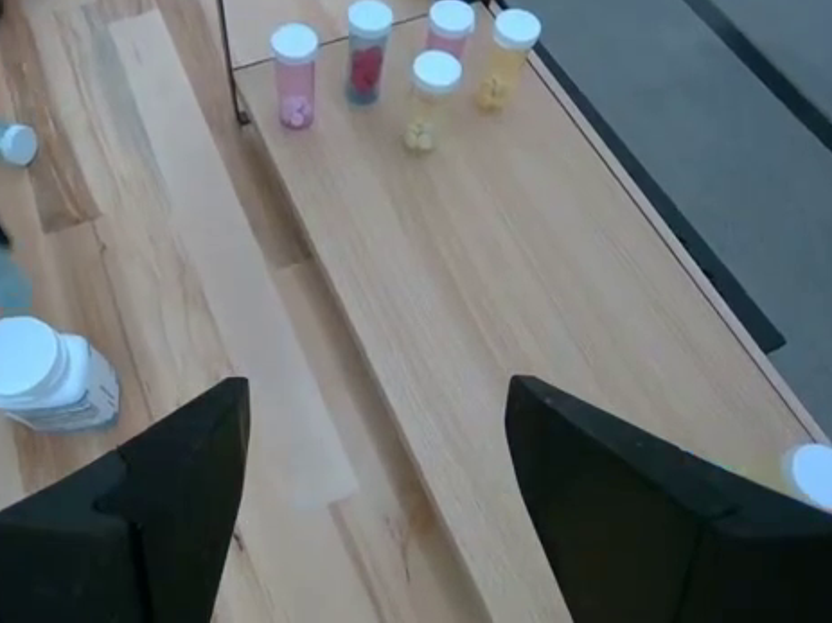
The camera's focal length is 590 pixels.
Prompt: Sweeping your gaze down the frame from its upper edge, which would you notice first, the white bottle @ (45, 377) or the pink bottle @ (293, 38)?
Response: the pink bottle

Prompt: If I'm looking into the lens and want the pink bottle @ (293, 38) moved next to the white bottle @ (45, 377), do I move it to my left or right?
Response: right

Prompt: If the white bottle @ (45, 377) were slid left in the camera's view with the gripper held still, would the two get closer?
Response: no

